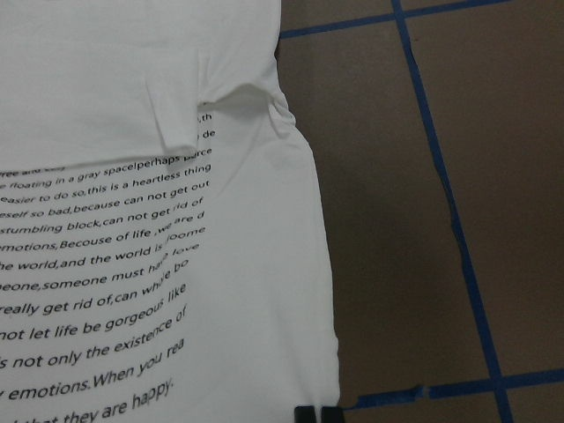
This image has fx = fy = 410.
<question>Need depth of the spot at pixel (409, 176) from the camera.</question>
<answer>Somewhere near 40.7 centimetres.</answer>
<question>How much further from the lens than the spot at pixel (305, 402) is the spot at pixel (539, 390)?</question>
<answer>The spot at pixel (539, 390) is 10.0 centimetres farther back.</answer>
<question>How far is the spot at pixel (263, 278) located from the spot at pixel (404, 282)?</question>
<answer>Roughly 14.1 centimetres in a straight line.</answer>
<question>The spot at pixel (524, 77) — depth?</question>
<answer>43.0 centimetres or so.</answer>
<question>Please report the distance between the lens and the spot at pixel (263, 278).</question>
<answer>It's about 31.4 centimetres away.</answer>
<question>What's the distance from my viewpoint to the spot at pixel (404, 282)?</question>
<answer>About 37.5 centimetres from the camera.</answer>
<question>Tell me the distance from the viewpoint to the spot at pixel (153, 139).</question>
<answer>It's 39.3 centimetres away.</answer>
